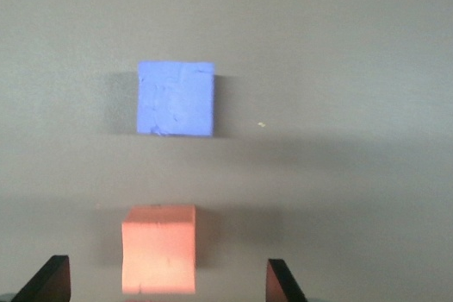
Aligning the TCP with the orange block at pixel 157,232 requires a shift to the left.
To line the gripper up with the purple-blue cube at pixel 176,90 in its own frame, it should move 1 mm to the left and 101 mm up.
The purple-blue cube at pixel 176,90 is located 155 mm from the end effector's fingertips.
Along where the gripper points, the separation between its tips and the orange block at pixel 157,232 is 118 mm.
